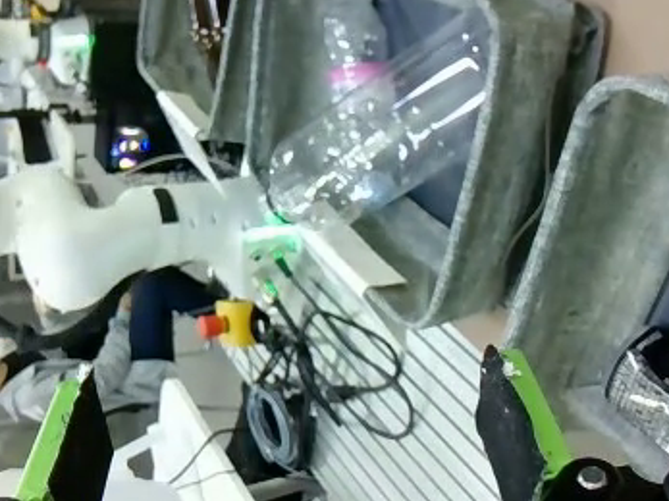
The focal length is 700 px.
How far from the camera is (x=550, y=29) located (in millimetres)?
374

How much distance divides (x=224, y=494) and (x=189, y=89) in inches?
23.72

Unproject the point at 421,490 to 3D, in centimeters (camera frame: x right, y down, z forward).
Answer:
(10.6, 28.5, 79.8)

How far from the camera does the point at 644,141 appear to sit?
340 mm

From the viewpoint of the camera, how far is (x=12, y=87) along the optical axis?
191.9cm

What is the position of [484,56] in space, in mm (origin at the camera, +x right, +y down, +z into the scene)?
(90, -113, 396)

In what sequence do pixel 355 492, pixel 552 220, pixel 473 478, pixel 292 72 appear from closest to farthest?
pixel 552 220 < pixel 292 72 < pixel 473 478 < pixel 355 492

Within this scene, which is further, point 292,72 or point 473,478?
point 473,478

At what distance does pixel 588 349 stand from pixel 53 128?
1.631m

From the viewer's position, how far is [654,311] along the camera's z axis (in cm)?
38.5

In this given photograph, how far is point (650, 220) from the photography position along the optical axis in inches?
14.32

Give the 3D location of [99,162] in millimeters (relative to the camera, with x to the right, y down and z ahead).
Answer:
(-862, -320, 2460)

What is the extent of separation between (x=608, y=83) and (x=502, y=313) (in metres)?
0.246

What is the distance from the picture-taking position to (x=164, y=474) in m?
1.130

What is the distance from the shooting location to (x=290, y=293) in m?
0.963

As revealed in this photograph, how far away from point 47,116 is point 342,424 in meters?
1.303

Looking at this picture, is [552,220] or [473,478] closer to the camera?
[552,220]

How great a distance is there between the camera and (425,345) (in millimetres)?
774

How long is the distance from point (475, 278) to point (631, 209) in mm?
110

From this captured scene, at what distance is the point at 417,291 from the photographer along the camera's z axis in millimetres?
497

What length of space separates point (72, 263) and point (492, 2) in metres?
0.586

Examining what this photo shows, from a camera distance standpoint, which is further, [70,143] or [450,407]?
[70,143]

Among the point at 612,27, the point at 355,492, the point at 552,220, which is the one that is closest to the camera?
the point at 552,220
